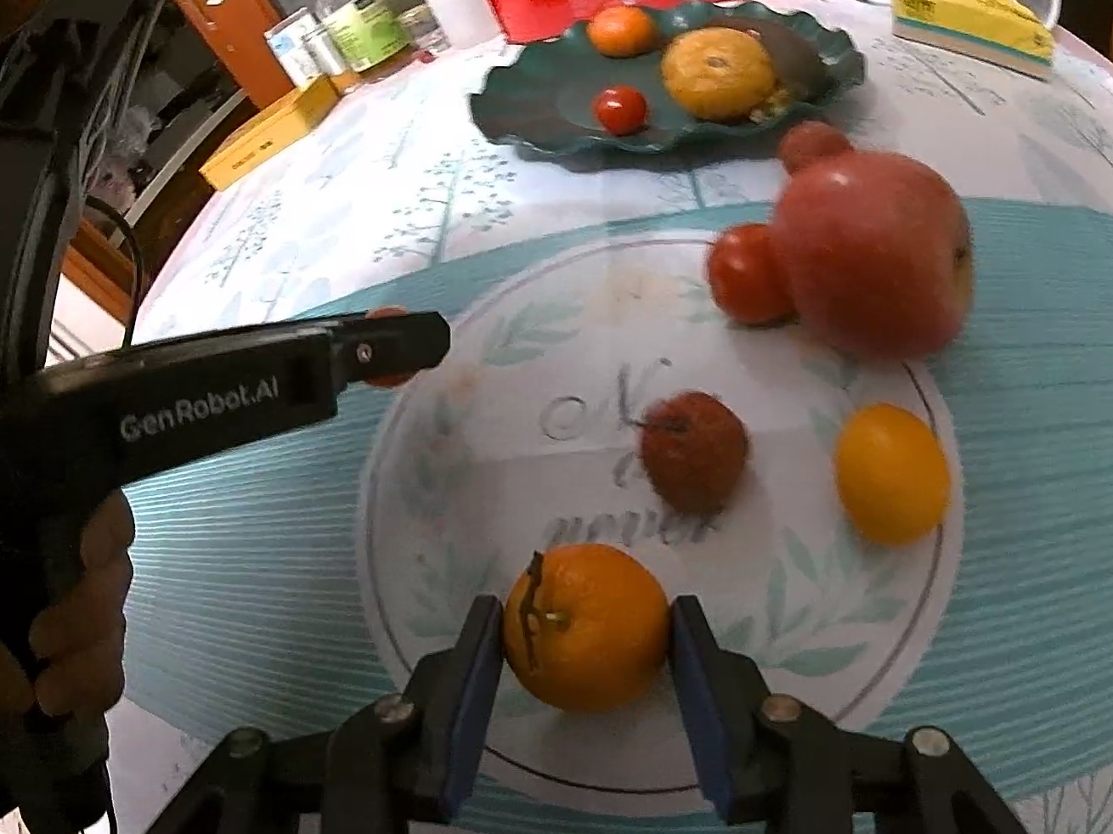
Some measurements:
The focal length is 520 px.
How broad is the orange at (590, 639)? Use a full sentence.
The real width of the orange at (590, 639) is roughly 3.6cm.
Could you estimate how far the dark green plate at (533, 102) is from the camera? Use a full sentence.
From where the picture was taken, the dark green plate at (533, 102) is about 26.8cm away.
